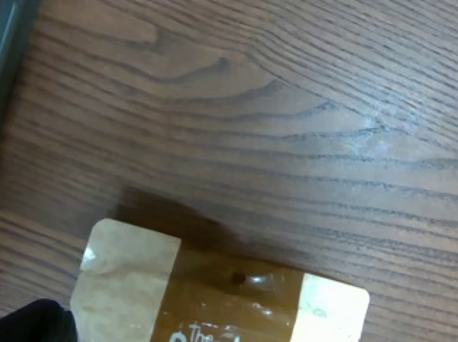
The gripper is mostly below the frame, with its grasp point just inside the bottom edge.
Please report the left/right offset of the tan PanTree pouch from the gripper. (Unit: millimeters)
32 mm left

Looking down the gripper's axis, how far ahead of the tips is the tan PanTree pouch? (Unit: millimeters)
96 mm

